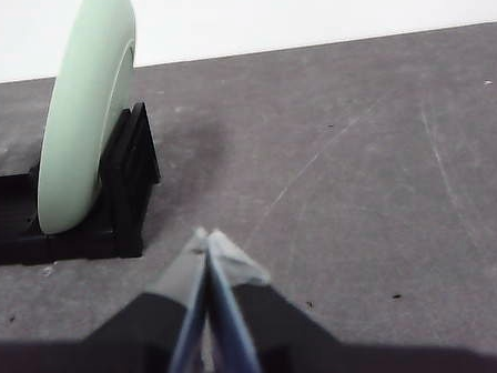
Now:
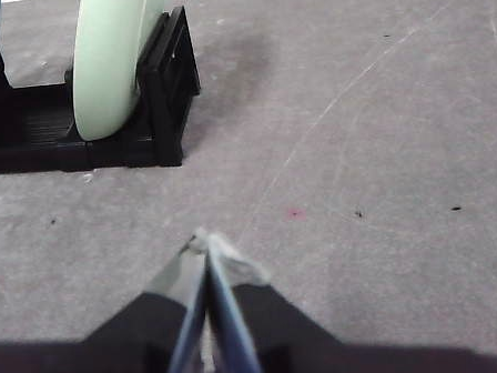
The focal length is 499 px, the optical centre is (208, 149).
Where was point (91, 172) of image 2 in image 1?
[51, 265]
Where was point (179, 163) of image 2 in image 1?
[139, 254]
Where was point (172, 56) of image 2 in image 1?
[133, 148]
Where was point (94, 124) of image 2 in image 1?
[56, 218]
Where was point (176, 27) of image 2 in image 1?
[137, 123]
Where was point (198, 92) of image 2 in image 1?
[157, 181]
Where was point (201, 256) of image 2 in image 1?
on the gripper
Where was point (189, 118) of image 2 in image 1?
[149, 207]
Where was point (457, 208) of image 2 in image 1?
[398, 296]
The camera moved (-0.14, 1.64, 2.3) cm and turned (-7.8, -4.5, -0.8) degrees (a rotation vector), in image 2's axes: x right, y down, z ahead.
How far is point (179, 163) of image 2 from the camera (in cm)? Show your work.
Same point in image 1: (139, 254)
Lens distortion: small
With the camera's turn undone = (139, 254) rotated by (7.8, 4.5, 0.8) degrees = (179, 183)
Disparity in y = 183 - 163 = 20 px
Pixels from centre = 183 - 149 = 34 px
Depth = (focal length * move down - pixels from centre * move ahead) / disparity = (499 * 1.64 - 34 * 2.3) / 20 = (818.36 - 78.2) / 20 = 740.16 / 20 = 37.0 cm
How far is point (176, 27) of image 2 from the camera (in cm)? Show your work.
Same point in image 1: (137, 123)
Lens distortion: small
With the camera's turn undone = (137, 123) rotated by (7.8, 4.5, 0.8) degrees = (177, 54)
Disparity in y = 54 - 27 = 27 px
Pixels from centre = 54 - 149 = -95 px
Depth = (focal length * move down - pixels from centre * move ahead) / disparity = (499 * 1.64 - (-95) * 2.3) / 27 = (818.36 - (-218.5)) / 27 = 1036.86 / 27 = 38.4 cm
